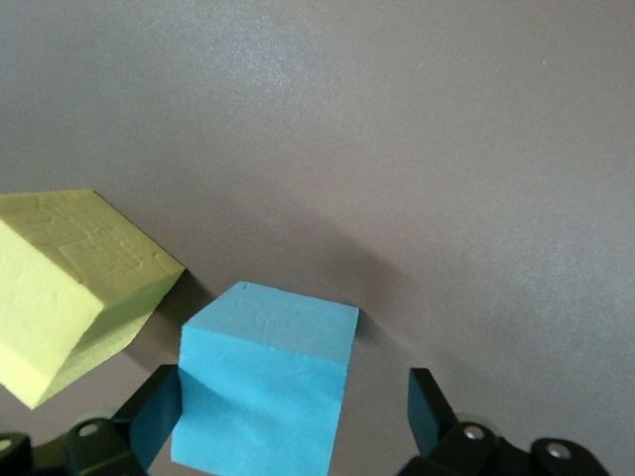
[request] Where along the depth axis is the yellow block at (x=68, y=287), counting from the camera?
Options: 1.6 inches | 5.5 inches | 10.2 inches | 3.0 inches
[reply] 5.5 inches
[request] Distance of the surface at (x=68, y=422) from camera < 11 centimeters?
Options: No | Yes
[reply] No
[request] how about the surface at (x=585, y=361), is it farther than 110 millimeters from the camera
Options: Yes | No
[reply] Yes
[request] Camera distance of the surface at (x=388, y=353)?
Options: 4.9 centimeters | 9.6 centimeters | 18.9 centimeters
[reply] 18.9 centimeters
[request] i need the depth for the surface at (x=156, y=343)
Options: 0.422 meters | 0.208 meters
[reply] 0.208 meters
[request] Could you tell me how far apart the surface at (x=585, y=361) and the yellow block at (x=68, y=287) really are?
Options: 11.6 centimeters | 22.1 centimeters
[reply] 22.1 centimeters
